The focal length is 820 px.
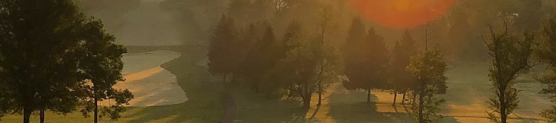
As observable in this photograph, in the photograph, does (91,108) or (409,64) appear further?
(409,64)

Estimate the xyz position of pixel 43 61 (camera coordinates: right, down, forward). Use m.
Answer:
(-13.90, 0.01, 51.25)

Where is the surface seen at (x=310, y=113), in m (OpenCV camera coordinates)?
(3.04, 4.81, 76.57)

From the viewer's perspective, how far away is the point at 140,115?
71373 mm

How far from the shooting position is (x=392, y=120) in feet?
235

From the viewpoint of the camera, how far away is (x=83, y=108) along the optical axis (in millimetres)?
62996

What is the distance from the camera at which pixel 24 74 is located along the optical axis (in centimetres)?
5110

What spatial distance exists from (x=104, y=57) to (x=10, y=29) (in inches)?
229

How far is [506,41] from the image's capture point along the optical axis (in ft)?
174

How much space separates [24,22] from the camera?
50.9m

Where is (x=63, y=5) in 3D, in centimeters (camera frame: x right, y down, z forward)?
(-1281, -338, 5145)

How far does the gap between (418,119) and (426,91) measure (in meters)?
5.31

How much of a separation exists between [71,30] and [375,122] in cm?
2894

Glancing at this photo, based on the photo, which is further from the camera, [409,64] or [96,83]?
[409,64]

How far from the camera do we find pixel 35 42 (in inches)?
2007

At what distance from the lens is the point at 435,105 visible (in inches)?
2487

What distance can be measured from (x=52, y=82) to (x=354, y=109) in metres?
33.8

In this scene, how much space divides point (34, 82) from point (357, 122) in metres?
28.8

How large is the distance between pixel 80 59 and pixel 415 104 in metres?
34.8

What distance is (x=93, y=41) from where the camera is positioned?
5300 cm
